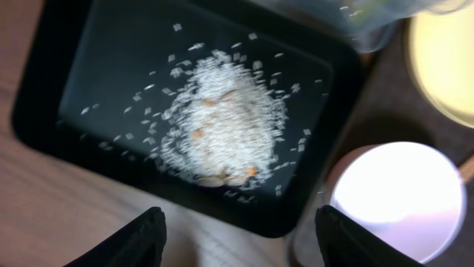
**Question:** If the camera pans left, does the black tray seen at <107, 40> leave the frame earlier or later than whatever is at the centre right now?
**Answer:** later

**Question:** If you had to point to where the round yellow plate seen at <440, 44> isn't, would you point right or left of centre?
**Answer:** left

